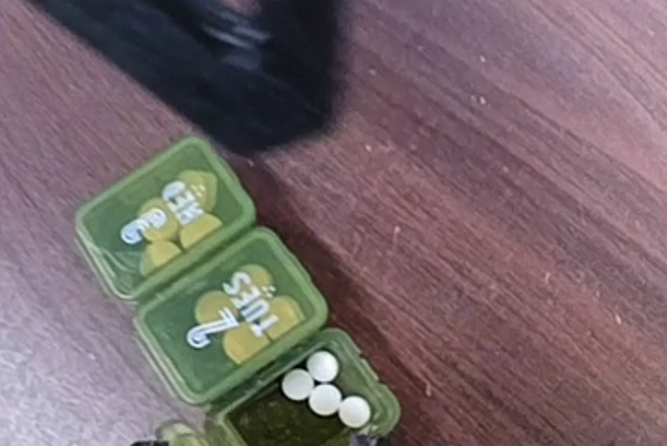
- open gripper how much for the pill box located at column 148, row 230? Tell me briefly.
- Approximately 2.7 cm.
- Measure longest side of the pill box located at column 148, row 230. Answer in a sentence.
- It's 4.1 cm long.
